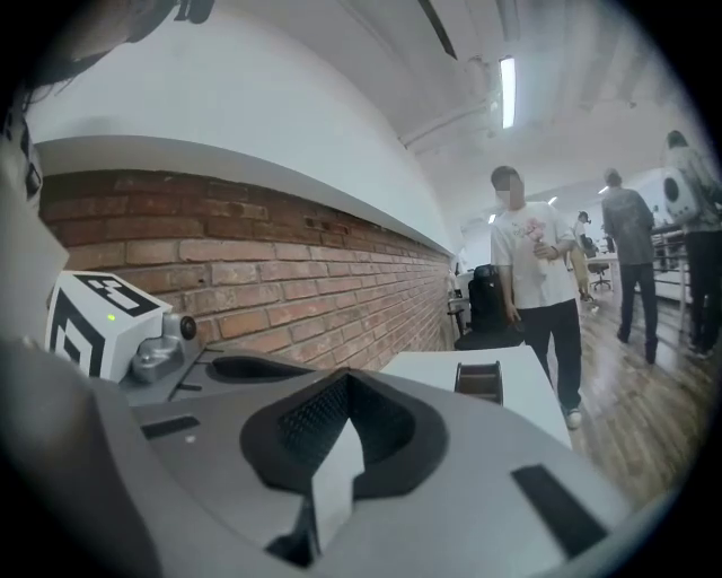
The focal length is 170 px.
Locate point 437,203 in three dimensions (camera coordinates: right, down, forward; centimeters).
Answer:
(128.4, -129.1, 227.2)

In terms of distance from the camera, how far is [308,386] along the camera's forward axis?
3.19 inches

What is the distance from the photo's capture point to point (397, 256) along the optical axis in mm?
1040

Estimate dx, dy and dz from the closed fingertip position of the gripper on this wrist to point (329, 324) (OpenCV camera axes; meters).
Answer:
(-0.066, 0.063, 0.432)

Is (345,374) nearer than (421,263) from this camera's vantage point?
Yes

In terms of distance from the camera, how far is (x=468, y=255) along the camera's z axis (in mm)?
3405

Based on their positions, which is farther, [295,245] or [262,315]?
[295,245]

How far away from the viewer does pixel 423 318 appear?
1.194m

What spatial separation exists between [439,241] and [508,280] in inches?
35.07

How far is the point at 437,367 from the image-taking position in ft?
1.896

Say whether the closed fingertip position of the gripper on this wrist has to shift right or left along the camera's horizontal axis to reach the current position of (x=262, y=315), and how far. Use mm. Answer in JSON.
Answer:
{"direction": "left", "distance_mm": 212}

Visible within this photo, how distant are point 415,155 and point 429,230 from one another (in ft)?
5.566

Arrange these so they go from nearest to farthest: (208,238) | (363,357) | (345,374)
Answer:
(345,374) < (208,238) < (363,357)

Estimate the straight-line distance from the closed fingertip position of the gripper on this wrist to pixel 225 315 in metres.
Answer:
0.341

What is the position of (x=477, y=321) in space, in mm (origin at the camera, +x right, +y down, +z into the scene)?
(1255, 326, 1466)

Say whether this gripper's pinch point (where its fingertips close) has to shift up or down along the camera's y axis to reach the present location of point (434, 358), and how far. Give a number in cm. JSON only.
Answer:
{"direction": "down", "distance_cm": 24.6}

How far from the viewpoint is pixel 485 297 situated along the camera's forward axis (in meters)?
1.444

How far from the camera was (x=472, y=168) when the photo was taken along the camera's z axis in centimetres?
216.9

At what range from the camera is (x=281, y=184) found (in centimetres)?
40.4

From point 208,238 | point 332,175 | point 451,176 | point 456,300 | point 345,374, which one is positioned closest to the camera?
point 345,374

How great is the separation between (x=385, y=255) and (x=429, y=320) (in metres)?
0.725

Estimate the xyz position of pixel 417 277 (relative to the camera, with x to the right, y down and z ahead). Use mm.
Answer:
(506, -89, 1264)

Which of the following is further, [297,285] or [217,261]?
[297,285]

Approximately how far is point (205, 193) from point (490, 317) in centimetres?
204.9

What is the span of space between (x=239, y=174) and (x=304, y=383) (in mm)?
464

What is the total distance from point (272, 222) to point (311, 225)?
147 mm

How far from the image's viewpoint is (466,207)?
8.119 feet
